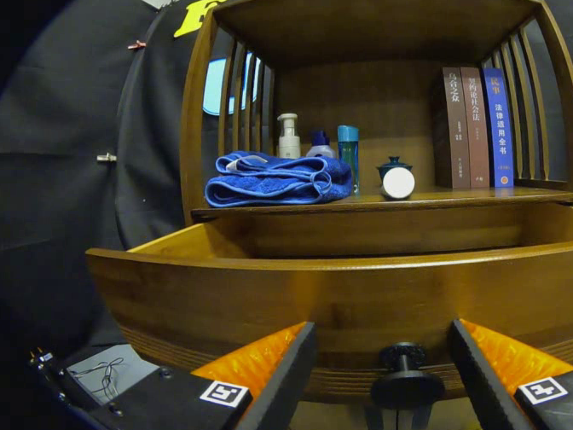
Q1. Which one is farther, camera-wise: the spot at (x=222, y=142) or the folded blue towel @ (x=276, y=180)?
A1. The spot at (x=222, y=142).

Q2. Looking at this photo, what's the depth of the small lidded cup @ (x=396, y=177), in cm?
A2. 29.9 cm.

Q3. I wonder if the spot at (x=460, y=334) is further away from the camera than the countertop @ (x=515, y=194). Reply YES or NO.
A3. NO.

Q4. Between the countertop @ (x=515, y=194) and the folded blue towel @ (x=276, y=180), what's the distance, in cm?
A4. 30.0 cm.

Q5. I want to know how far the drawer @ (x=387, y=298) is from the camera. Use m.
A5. 0.124 m.

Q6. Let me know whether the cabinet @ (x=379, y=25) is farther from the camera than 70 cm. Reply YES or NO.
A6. NO.

